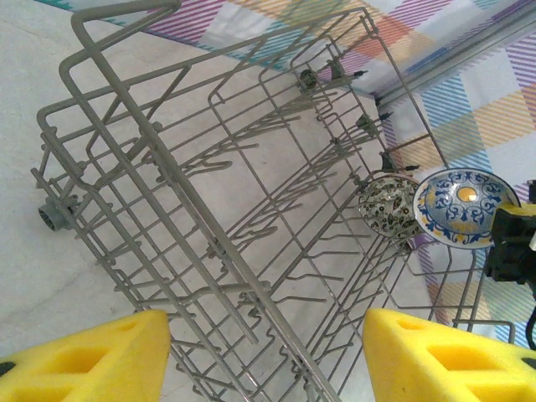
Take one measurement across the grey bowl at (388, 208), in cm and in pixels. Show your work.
True span ≈ 10.7 cm
Edge pixels: (387, 176), (390, 237)
Span in pixels = √((390 − 387)² + (237 − 176)²) = 61 px
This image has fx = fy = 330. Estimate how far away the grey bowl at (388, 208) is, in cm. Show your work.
Depth = focal length × true span ÷ span in pixels = 330 × 10.7 ÷ 61 = 57.9 cm
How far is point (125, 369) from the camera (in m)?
0.066
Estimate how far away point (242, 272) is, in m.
0.154
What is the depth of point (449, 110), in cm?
72.6
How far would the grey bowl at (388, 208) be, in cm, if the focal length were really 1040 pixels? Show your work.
Depth = focal length × true span ÷ span in pixels = 1040 × 10.7 ÷ 61 = 182.4 cm
